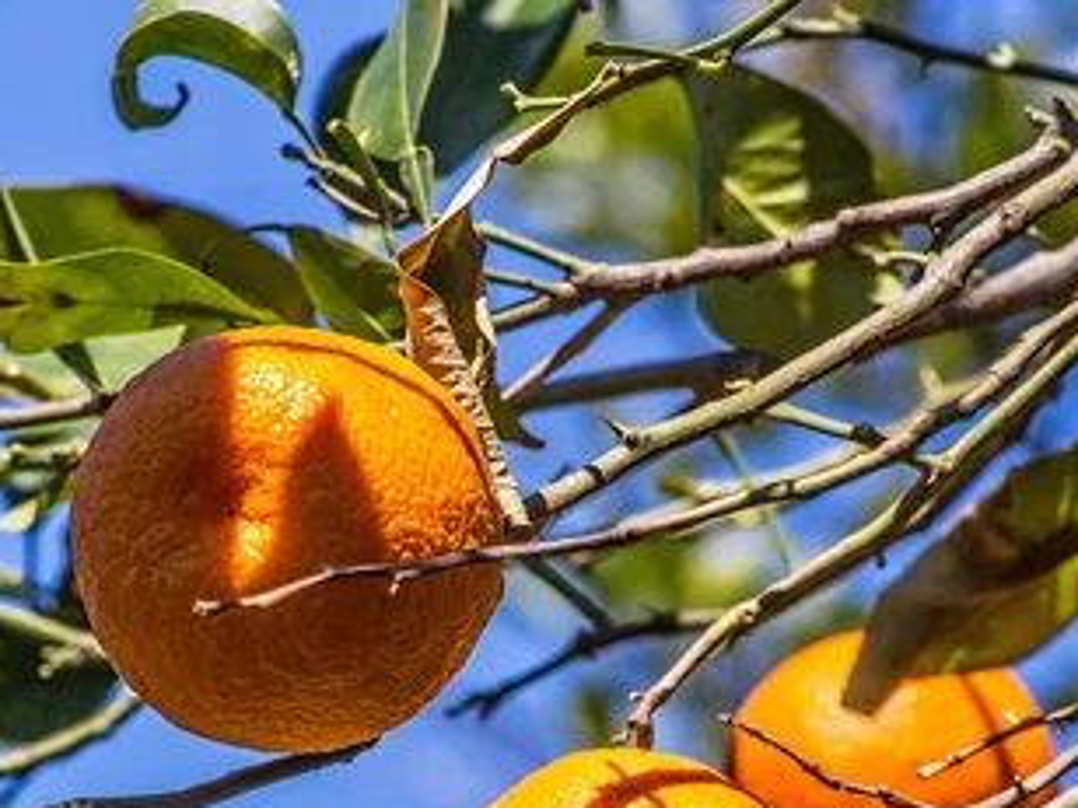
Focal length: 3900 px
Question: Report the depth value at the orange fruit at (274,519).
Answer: approx. 600 mm

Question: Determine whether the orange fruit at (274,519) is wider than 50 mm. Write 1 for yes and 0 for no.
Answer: 1

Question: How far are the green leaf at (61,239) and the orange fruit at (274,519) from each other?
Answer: approx. 212 mm

